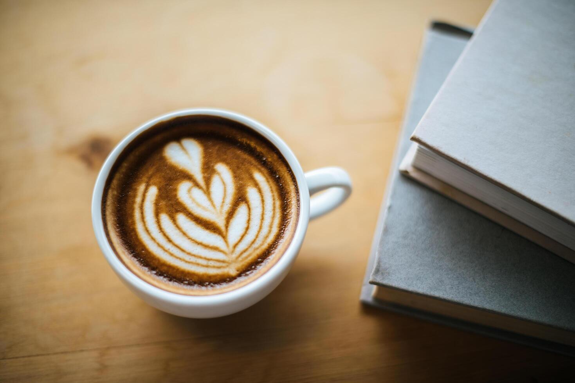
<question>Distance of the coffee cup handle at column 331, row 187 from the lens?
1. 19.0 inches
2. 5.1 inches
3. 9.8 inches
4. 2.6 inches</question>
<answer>3</answer>
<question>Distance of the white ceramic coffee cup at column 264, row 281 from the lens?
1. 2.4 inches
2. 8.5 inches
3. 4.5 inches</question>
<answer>2</answer>
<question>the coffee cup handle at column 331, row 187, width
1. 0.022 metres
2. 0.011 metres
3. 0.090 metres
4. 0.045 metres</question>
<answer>1</answer>
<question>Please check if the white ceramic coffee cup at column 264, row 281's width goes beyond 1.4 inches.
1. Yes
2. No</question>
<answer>1</answer>
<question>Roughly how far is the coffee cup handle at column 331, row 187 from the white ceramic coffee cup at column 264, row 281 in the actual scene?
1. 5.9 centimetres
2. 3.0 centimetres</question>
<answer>1</answer>
